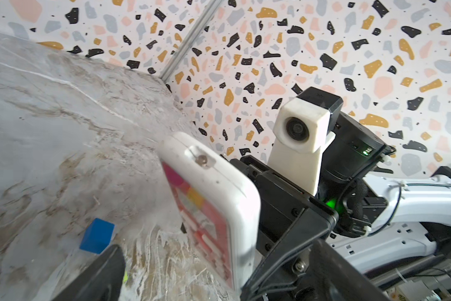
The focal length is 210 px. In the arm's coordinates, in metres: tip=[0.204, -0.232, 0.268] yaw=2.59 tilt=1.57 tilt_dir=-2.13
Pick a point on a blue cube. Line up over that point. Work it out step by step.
Blue cube: at (96, 241)
Where the gripper would land: (214, 257)
Offset right in the image ≈ -0.020 m
Offset up in the image ≈ 0.134 m
Image right, in the arm's axes = (cos(yaw), sin(yaw)) = (cos(2.59), sin(2.59)) = (-0.852, 0.524)
Image up, in the arm's axes = (-sin(yaw), cos(yaw)) = (-0.524, -0.852)
Move = offset right · image right + offset up · image up = -0.020 · (-0.852, 0.524) + 0.134 · (-0.524, -0.852) = (-0.053, -0.125) m
New position = tip + move = (0.204, -0.232) + (-0.053, -0.125) = (0.151, -0.357) m
Distance to move = √((-0.053)² + (-0.125)²) = 0.136 m
Lined up before the move (within 0.02 m)? 0.136 ≥ 0.02, so no
